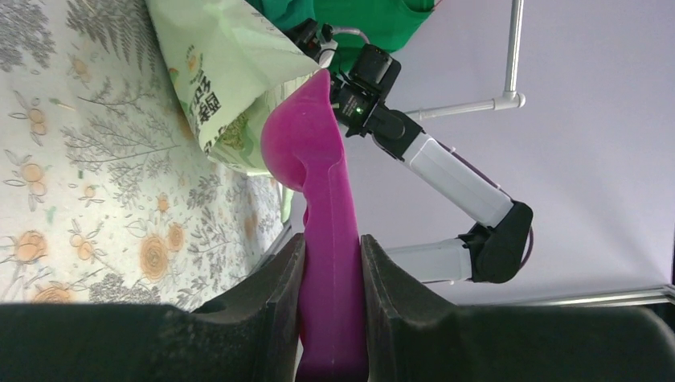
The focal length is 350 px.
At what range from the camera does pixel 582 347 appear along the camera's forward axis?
0.103 ft

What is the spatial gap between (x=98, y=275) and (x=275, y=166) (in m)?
0.17

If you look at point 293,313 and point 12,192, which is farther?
point 12,192

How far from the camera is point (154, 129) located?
0.34 m

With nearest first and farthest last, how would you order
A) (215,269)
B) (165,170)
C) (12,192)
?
(12,192)
(165,170)
(215,269)

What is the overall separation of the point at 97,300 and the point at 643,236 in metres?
1.09

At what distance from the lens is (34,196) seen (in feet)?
0.67

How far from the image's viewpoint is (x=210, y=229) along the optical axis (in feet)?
1.41

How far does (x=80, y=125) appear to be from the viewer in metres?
0.25

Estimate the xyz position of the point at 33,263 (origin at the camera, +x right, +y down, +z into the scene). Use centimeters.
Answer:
(-17.6, 4.2, 19.8)

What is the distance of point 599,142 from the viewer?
80.2 centimetres

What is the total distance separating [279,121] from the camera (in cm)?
18.8

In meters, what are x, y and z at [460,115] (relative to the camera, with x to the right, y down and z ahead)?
(0.292, -0.179, 0.817)

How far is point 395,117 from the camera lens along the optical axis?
1.664 feet

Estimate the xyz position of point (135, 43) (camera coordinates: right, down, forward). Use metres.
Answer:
(-0.191, -0.139, 0.324)

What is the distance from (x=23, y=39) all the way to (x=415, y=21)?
2.177ft

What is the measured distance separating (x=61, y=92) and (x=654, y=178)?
110.0 centimetres

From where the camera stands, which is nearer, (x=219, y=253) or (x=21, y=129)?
(x=21, y=129)

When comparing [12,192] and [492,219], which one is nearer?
[12,192]

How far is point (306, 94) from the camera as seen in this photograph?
198 millimetres

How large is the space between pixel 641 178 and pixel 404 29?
2.177 feet

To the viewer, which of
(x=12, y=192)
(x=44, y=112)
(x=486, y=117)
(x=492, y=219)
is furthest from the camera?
(x=486, y=117)

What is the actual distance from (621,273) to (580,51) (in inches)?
21.73
